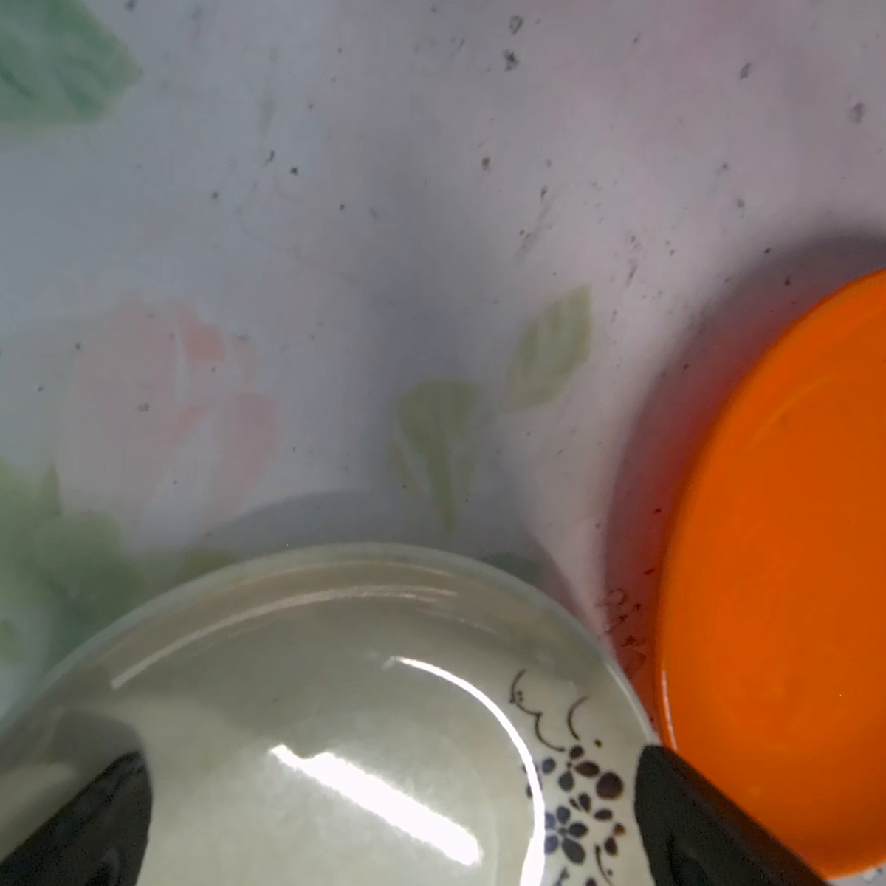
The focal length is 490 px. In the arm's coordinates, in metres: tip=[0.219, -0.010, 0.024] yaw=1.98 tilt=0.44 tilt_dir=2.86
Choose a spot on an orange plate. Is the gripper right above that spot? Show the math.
Orange plate: at (875, 558)
Where the gripper would land: (364, 720)
Error right in the picture ≈ 0.147 m
Error up in the picture ≈ 0.025 m
Picture right, in the arm's axes = (cos(yaw), sin(yaw)) = (cos(1.98), sin(1.98)) = (-0.398, 0.917)
Picture up, in the arm's axes = (-sin(yaw), cos(yaw)) = (-0.917, -0.398)
Move = error right × picture right + error up × picture up = 0.147 × (-0.398, 0.917) + 0.025 × (-0.917, -0.398) = (-0.081, 0.125) m
Goal = tip + move = (0.219, -0.010) + (-0.081, 0.125) = (0.138, 0.115) m
Length of the move = √((-0.081)² + 0.125²) = 0.149 m
Lined up (within 0.02 m)? 0.149 ≥ 0.02, so no
